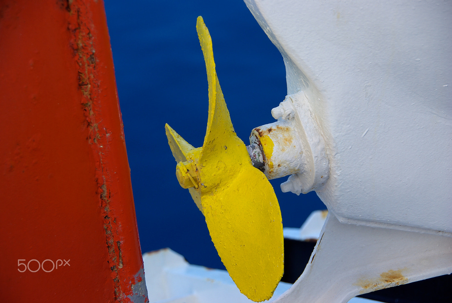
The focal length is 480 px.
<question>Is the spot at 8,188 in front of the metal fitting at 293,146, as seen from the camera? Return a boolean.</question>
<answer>True</answer>
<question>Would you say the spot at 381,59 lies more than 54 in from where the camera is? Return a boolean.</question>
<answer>False</answer>
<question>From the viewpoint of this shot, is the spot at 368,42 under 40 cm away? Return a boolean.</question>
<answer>False</answer>
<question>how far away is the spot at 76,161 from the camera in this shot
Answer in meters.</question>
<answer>0.585 m.</answer>
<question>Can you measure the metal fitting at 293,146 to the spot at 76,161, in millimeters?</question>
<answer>301 mm.</answer>
